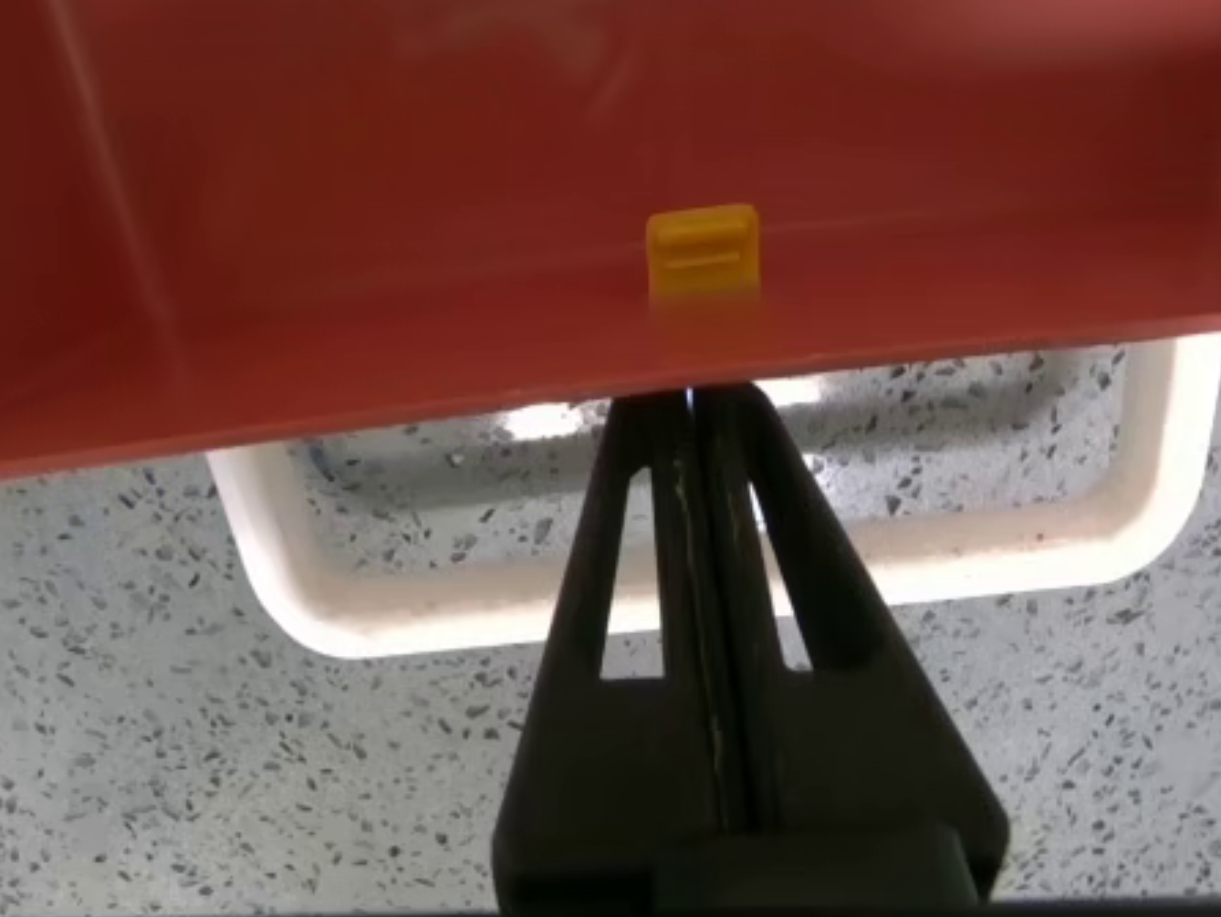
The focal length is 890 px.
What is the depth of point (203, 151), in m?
0.15
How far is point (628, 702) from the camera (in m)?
0.07
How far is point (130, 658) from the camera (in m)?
0.19
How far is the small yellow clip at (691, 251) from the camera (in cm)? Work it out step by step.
Real size ≈ 1.4 cm
Edge pixels: (650, 254), (756, 247)
Size in pixels = sqrt((756 - 650)^2 + (254 - 247)^2) = 106 px
Depth = focal length * real size / size in pixels = 890 * 1.4 / 106 = 11.8 cm
